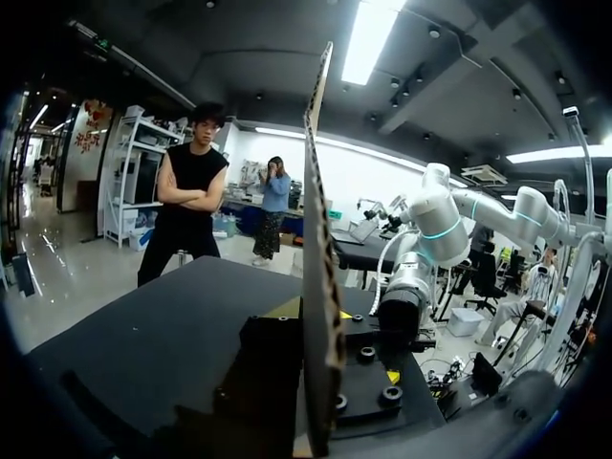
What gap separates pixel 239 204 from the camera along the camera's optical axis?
4.412 meters

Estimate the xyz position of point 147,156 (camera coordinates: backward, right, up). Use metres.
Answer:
(-2.235, -2.437, 1.041)

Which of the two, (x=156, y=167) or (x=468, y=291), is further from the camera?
(x=468, y=291)

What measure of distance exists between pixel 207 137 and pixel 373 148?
429.0 cm

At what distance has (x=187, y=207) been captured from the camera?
1030mm

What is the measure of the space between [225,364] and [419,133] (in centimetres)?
553.8

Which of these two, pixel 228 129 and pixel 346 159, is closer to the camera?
pixel 228 129

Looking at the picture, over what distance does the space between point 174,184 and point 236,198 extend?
11.225 feet

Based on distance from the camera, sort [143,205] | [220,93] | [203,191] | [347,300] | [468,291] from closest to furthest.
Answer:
[347,300] → [203,191] → [143,205] → [468,291] → [220,93]

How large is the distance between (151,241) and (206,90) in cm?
394.1

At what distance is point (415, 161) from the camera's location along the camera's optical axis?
4.396 m

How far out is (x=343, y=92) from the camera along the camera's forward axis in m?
3.307

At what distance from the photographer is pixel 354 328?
7.2 cm

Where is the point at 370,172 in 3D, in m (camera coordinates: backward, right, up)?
(-4.825, 1.588, 1.315)

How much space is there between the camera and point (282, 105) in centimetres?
424.7

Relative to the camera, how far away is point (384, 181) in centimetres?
484.2

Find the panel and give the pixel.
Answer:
[321,221]

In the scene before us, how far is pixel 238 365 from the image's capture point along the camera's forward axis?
0.060 meters
